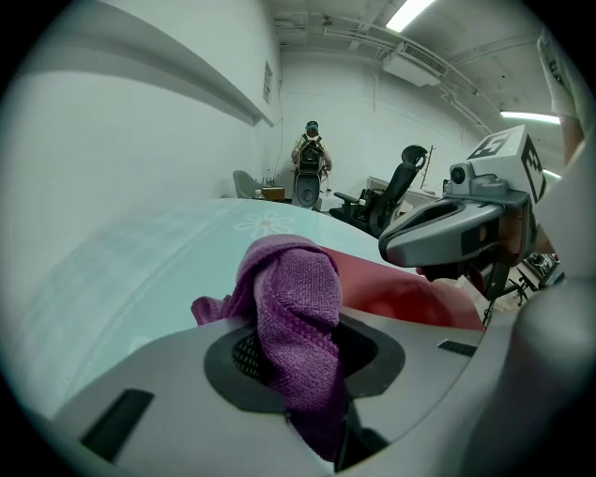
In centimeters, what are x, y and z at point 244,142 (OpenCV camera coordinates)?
(-60.9, -109.9, 137.8)

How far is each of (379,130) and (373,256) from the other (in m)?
2.988

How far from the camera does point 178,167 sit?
0.598 m

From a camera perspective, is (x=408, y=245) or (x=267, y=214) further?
(x=267, y=214)

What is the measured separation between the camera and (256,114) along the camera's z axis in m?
1.381

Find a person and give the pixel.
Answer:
(312, 130)

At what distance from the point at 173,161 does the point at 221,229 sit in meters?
0.640

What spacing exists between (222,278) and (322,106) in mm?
2882

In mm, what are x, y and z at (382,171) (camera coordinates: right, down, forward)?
(1671, -1329, 2412)

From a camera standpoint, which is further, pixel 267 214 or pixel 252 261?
pixel 267 214

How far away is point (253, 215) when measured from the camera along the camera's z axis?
40.6 cm

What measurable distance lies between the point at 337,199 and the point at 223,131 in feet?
6.548

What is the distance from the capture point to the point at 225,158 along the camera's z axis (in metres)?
1.077

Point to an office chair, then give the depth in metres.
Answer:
(404,176), 0.807 metres

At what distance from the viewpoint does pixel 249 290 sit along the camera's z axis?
7.8 cm

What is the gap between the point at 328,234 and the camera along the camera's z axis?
0.348 meters

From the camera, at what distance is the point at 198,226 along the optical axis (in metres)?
0.327

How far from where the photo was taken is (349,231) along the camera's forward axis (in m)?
0.369

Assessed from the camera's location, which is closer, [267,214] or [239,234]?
[239,234]
